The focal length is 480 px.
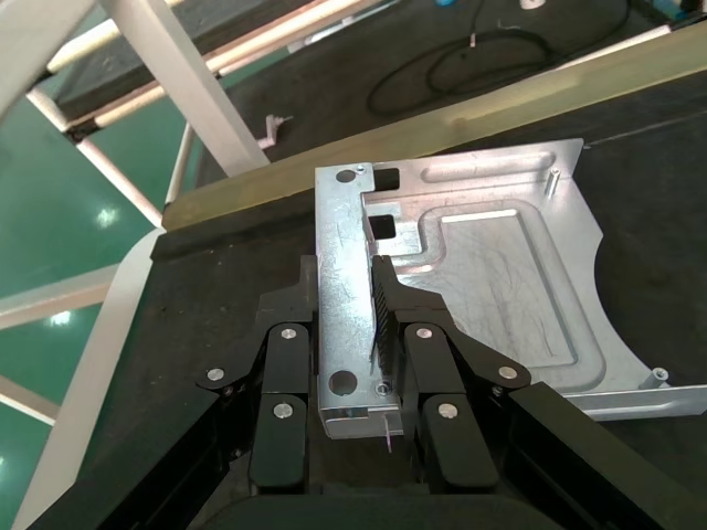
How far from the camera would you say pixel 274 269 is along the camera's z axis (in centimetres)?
28.6

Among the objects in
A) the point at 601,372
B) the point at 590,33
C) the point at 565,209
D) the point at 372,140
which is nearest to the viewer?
the point at 601,372

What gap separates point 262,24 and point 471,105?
0.555 metres

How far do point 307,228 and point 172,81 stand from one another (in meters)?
0.151

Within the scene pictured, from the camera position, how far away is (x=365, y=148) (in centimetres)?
32.0

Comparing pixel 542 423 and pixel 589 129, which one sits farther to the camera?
pixel 589 129

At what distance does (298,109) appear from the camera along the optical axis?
1219mm

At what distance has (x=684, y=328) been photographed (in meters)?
0.184

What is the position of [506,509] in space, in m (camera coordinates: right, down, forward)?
(0.021, 0.034, 0.068)

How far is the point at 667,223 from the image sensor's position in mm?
214

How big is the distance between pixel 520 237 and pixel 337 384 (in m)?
0.114

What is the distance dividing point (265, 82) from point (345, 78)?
0.942 feet

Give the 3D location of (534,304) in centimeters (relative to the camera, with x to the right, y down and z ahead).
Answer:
(6.9, 1.5, 19.1)

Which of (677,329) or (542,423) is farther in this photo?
(677,329)

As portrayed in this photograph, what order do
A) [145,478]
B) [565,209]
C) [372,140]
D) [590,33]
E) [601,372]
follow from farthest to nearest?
1. [590,33]
2. [372,140]
3. [565,209]
4. [601,372]
5. [145,478]

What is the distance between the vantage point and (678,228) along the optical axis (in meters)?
0.211

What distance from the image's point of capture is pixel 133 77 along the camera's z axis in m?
0.651

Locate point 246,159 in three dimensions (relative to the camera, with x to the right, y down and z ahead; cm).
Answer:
(-8.8, -8.6, 38.8)

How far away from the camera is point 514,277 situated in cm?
20.0

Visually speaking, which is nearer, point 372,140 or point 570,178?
point 570,178

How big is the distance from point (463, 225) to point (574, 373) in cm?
7.9

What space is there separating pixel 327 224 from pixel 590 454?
12.4cm

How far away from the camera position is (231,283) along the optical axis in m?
0.292
